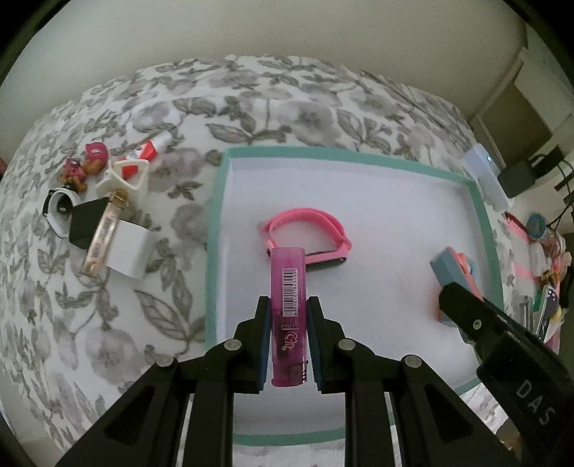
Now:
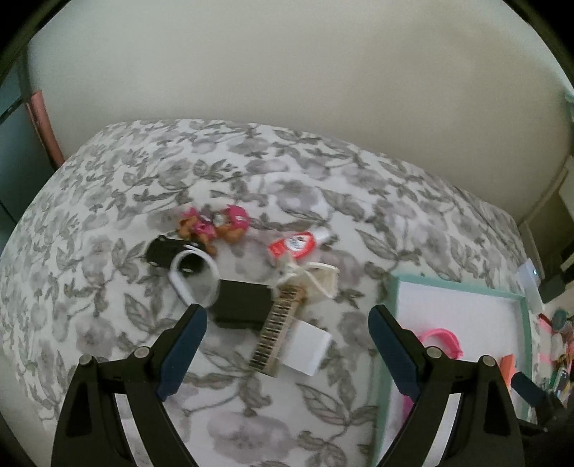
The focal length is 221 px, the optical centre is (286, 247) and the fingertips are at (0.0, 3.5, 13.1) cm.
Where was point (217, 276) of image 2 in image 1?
[74, 204]
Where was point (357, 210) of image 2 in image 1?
[208, 106]
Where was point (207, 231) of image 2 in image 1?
[76, 173]
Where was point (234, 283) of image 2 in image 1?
[82, 205]
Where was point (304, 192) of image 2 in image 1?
[157, 108]
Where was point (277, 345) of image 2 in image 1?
[93, 245]
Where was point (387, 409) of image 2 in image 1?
[215, 311]
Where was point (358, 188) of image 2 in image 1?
[220, 88]
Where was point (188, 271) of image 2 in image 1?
[63, 209]
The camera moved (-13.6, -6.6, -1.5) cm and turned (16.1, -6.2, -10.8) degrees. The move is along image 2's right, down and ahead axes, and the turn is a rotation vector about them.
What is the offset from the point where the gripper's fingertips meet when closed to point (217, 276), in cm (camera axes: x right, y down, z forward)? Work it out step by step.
In image 1: (74, 204)
Lens distortion: too large to triangulate
Estimated depth ≈ 20.2 cm
Right of the camera ≈ -6.6 cm
Down from the camera ≈ 2.8 cm
Offset = (right, down, depth) − fingertips = (-6.6, 2.8, 20.2) − (0.0, 3.5, 13.1) = (-6.6, -0.7, 7.1) cm
Is that point where the fingertips would close? no
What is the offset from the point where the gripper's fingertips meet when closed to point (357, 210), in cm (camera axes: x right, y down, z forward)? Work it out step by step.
In image 1: (208, 106)
Lens distortion: too large to triangulate
Estimated depth ≈ 28.0 cm
Right of the camera ≈ 9.5 cm
Down from the camera ≈ -4.8 cm
Offset = (right, down, depth) − fingertips = (9.5, -4.8, 28.0) − (0.0, 3.5, 13.1) = (9.5, -8.3, 14.9) cm
Is that point where the fingertips would close? no
